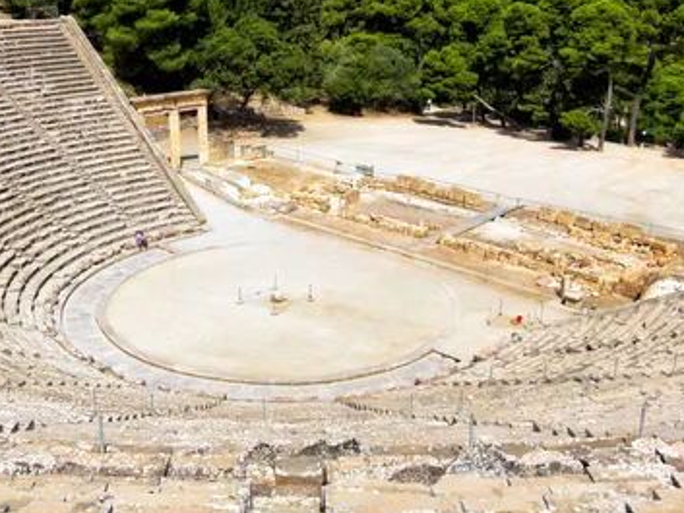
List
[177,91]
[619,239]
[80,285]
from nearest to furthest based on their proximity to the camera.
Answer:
1. [80,285]
2. [619,239]
3. [177,91]

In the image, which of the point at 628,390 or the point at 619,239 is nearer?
the point at 628,390

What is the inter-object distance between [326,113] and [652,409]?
35812 mm

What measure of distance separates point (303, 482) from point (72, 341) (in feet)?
41.7

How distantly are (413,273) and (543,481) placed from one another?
16.1m

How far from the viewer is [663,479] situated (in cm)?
622

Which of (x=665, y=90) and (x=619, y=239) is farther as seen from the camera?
(x=665, y=90)

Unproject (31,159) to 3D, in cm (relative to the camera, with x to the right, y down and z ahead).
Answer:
(-941, -292, 2376)

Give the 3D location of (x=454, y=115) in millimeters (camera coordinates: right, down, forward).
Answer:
(6235, -7948, 45998)

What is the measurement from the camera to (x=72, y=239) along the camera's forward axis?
22327mm

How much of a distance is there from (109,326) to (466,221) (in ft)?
42.2

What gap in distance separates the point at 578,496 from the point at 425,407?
7.74 metres

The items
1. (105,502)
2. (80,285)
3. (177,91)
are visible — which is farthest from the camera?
(177,91)

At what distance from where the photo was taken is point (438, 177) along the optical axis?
32186 mm

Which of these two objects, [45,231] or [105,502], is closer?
[105,502]

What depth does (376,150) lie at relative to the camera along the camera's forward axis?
36572 mm

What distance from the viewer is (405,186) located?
98.9ft

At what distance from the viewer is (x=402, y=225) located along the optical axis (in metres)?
25.8

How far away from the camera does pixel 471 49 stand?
4170 centimetres

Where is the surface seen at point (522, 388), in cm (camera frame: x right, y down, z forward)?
(298, 218, 1425)

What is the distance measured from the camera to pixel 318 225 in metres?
26.0

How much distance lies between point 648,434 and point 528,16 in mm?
34128

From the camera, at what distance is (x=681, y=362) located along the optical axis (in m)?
13.8
